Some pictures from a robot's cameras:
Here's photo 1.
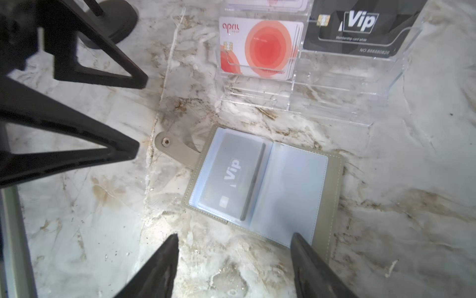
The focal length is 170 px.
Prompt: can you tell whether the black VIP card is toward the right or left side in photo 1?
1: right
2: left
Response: 1

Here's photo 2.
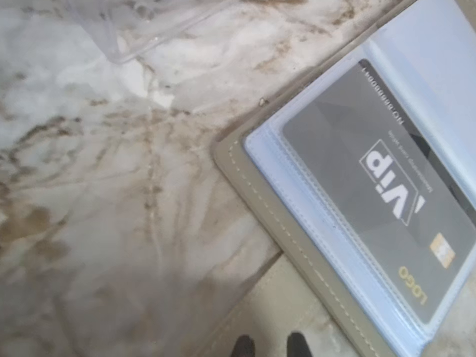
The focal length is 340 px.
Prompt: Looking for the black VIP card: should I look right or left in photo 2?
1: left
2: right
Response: 2

